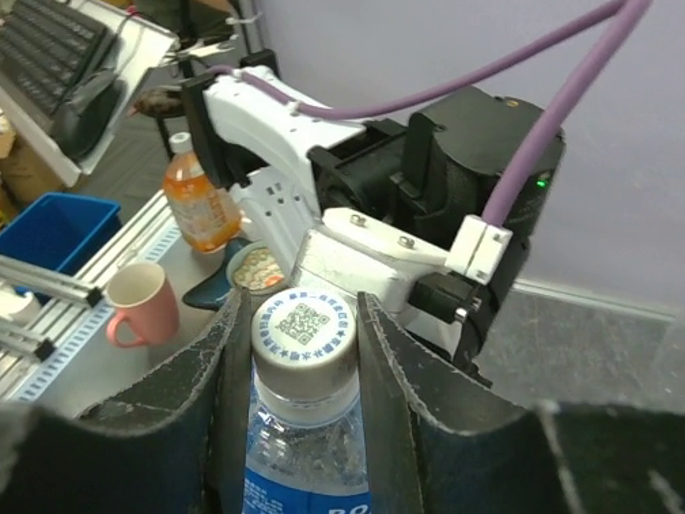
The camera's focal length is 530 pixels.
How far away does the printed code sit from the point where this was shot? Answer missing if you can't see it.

About 0.130 m

